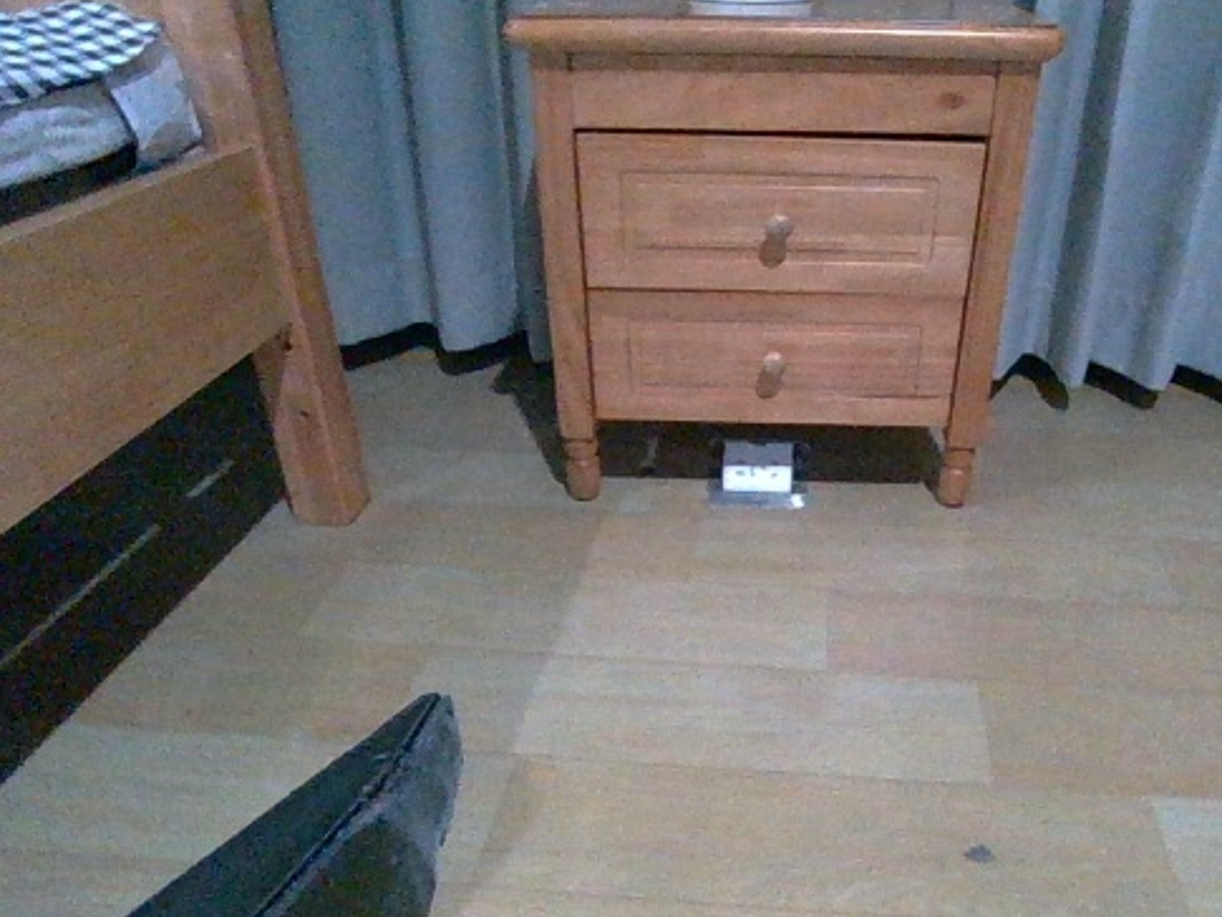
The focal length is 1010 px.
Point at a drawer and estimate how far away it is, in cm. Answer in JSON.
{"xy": [684, 212], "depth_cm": 92.9}
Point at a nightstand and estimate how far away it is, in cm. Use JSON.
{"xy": [779, 187], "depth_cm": 91.4}
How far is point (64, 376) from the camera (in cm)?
66.9
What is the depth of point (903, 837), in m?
0.75
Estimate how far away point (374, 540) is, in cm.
108.1
